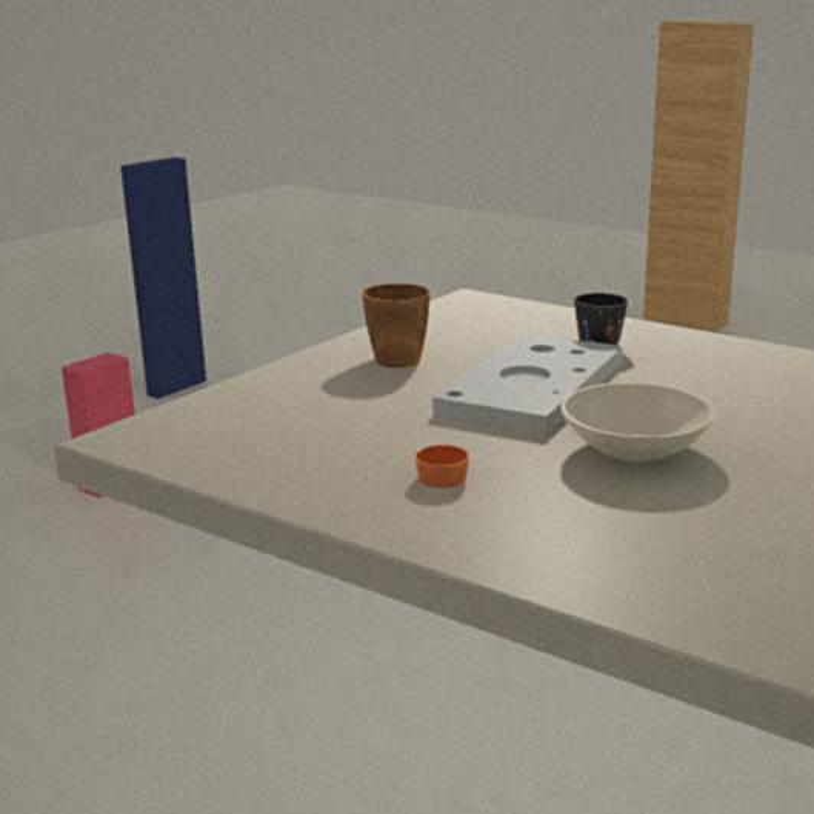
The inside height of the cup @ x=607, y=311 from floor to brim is 1.6 inches.
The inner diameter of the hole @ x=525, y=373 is 1.7 inches.
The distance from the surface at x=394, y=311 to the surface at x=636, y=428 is 9.6 inches.
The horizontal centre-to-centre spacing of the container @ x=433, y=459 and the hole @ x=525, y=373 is 7.2 inches.
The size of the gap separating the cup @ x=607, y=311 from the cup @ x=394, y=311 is 5.3 inches.
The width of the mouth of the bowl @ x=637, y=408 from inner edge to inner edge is 4.1 inches.
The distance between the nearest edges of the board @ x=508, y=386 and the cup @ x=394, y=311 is 2.5 inches.
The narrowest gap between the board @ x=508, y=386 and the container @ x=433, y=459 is 3.3 inches.
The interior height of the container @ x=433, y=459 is 0.5 inches.
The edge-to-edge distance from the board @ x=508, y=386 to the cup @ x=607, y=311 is 0.4 inches.
